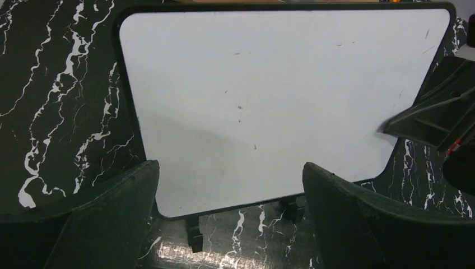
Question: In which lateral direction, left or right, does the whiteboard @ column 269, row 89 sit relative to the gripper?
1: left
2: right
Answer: 2

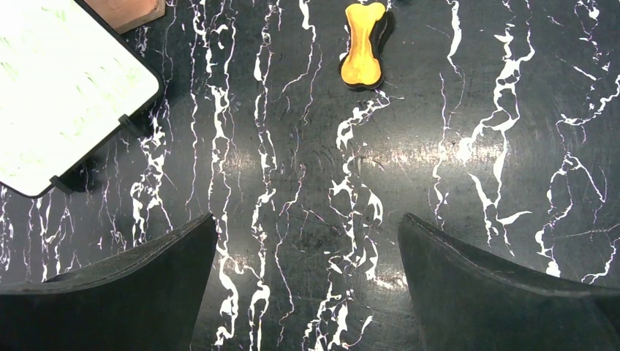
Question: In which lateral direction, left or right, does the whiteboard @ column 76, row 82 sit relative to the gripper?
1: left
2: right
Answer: 1

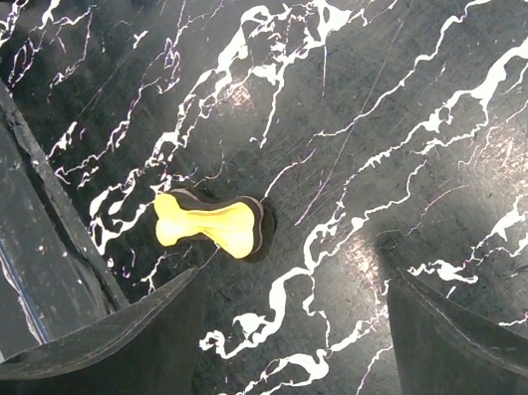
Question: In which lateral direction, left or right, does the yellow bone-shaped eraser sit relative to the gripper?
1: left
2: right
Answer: 1

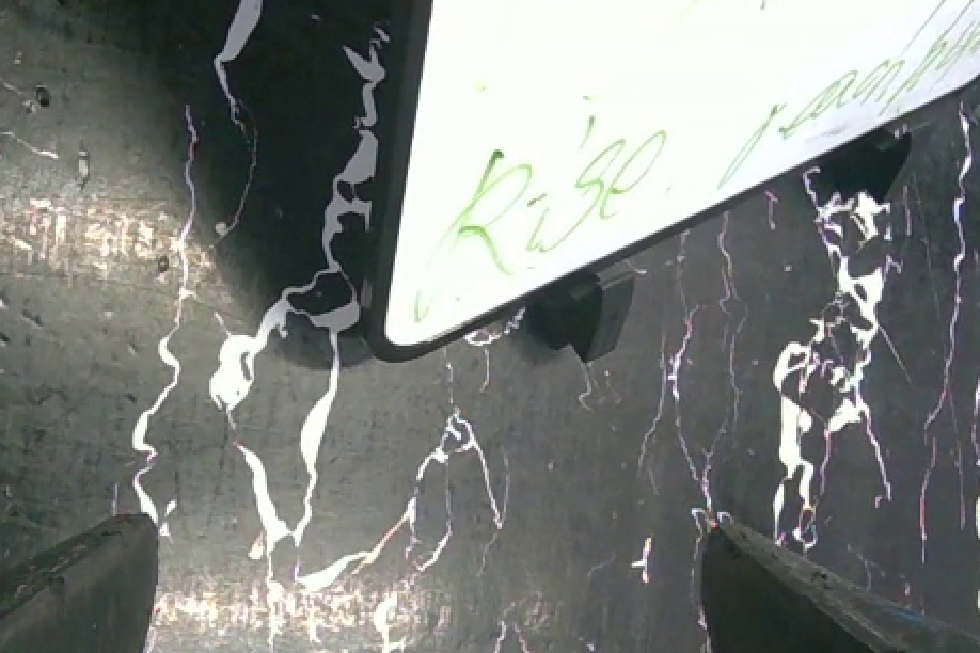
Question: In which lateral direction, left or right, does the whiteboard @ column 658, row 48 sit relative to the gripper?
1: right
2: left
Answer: 1

